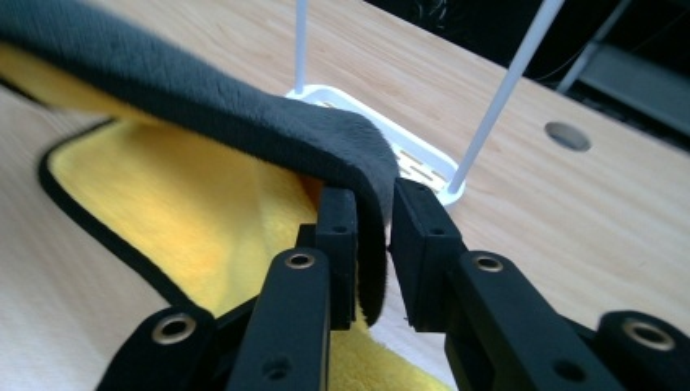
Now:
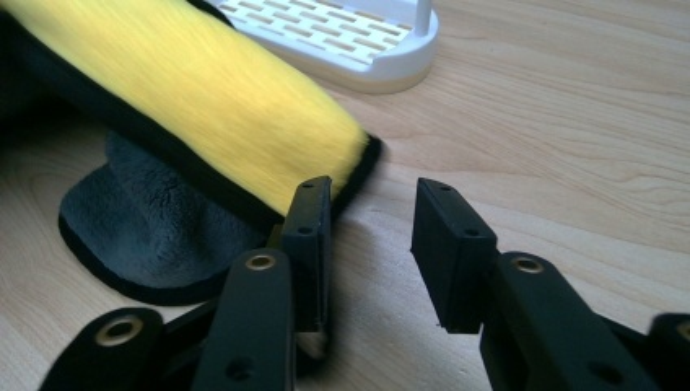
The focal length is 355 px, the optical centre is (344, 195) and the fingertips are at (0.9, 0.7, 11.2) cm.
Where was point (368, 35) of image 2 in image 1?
[409, 174]
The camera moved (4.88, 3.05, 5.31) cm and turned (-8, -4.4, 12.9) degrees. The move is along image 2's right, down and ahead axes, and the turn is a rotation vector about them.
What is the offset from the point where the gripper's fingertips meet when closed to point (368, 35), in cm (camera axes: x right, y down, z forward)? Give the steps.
In image 1: (409, 174)
Lens distortion: small
Corrected for the turn = (409, 174) rotated by (8, 4.4, -12.9) degrees = (427, 105)
Disparity in y = 105 - 35 = 70 px
Pixels from centre = 105 - 195 = -90 px
Depth = (focal length × move down - pixels from centre × move ahead) / disparity = (355 × 3.05 - (-90) × 5.31) / 70 = (1082.75 - (-477.9)) / 70 = 1560.65 / 70 = 22.3 cm
Right of the camera = (x - centre x) × depth / focal length = (368 - 344) × 22.3 / 355 = 1.5 cm
Down from the camera = (y - centre y) × depth / focal length = (35 - 195) × 22.3 / 355 = -10.1 cm
From the fingertips = (right, down, depth) - fingertips = (1.5, -10.1, 22.3) - (0.9, 0.7, 11.2) = (0.6, -10.8, 11.1) cm
Between the fingers? no
